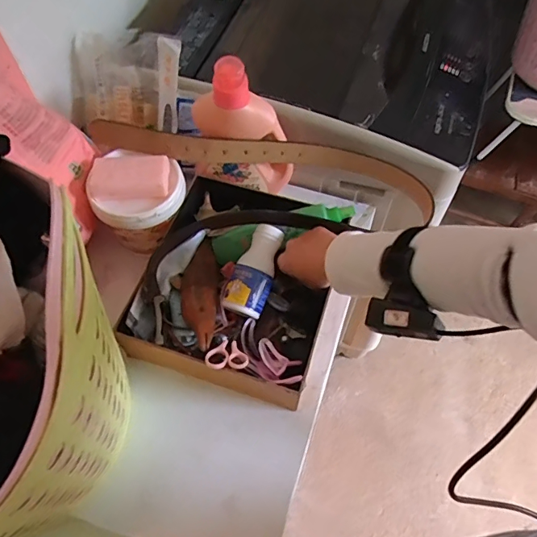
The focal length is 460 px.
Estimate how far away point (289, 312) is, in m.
0.584
